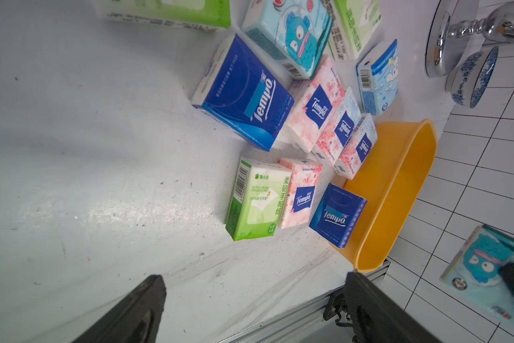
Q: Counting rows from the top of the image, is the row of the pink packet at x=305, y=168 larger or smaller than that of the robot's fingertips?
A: Smaller.
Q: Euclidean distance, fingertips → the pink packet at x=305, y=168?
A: 14.0 centimeters.
